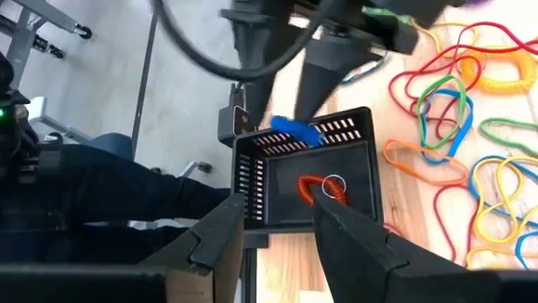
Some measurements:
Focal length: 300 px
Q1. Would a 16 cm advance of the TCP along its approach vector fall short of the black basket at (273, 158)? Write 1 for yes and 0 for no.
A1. 1

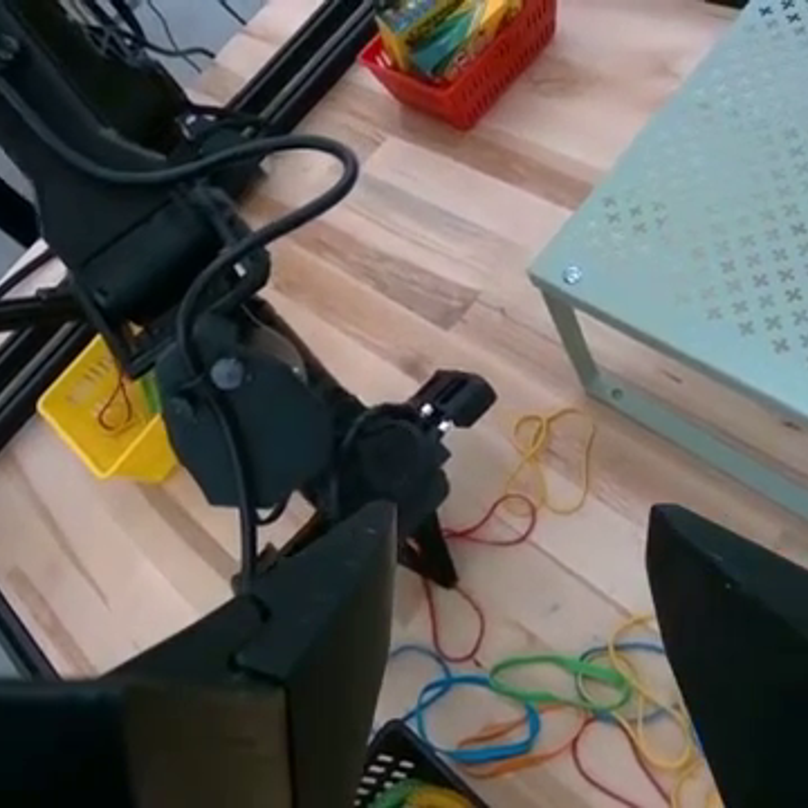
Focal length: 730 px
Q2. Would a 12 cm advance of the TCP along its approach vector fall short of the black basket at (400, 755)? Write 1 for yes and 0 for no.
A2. 1

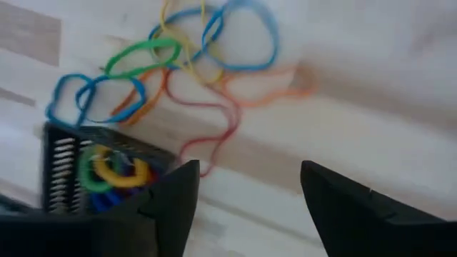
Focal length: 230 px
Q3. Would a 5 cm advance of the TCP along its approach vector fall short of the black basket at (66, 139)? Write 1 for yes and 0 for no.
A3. 1

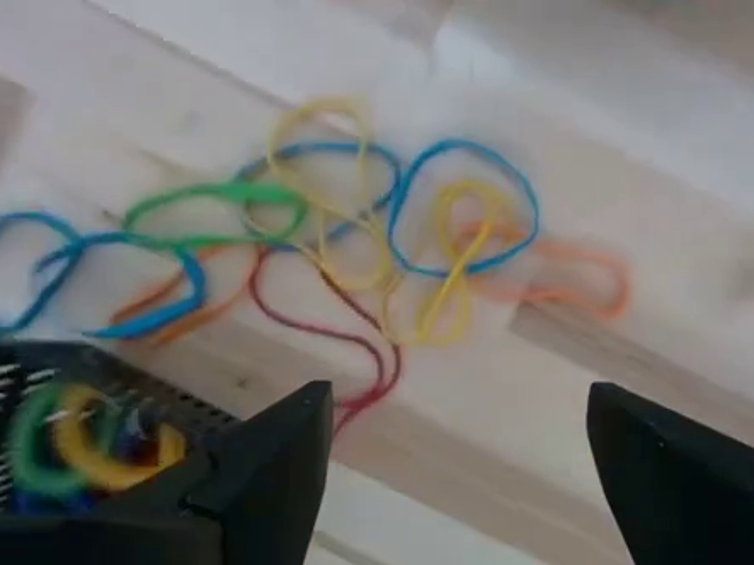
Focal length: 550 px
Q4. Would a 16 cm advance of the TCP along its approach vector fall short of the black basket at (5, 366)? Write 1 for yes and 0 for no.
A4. 0

